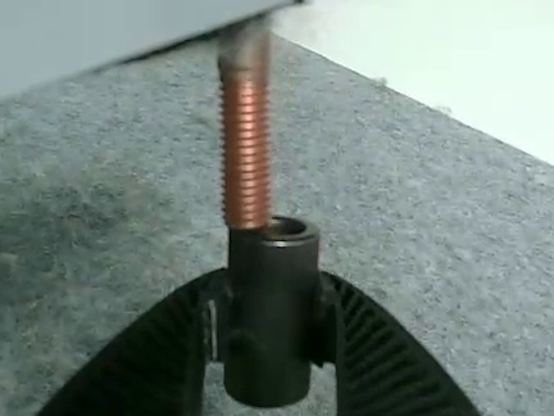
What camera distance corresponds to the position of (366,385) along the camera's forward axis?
91 millimetres

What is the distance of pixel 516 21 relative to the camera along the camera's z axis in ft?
1.39

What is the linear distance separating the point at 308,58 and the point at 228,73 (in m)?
0.44

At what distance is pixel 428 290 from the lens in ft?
1.05

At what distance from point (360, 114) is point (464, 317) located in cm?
21.2

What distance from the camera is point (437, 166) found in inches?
16.78

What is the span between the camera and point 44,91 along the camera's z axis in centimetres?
41.7

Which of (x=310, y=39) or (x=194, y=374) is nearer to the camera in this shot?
(x=194, y=374)

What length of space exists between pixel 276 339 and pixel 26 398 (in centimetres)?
16.7

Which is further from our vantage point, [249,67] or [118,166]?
[118,166]

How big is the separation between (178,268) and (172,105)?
0.555 ft

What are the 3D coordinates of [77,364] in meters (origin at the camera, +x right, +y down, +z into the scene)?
(-0.084, 0.065, 0.252)

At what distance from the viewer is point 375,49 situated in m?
0.50

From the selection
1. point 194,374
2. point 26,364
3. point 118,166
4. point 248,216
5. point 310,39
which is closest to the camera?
point 194,374

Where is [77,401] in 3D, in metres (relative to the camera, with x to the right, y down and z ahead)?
(-0.028, 0.027, 0.084)

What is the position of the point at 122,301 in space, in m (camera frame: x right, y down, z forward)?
(-0.073, 0.044, 0.282)

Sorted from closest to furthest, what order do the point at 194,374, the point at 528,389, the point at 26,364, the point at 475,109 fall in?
the point at 194,374 → the point at 26,364 → the point at 528,389 → the point at 475,109

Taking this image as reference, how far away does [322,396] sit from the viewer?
0.846 feet

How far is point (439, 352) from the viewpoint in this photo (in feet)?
0.94

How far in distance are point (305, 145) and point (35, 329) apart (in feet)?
0.73

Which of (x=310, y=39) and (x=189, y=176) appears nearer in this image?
(x=189, y=176)

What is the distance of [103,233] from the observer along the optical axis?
1.033 feet

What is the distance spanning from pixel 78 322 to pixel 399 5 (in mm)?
355
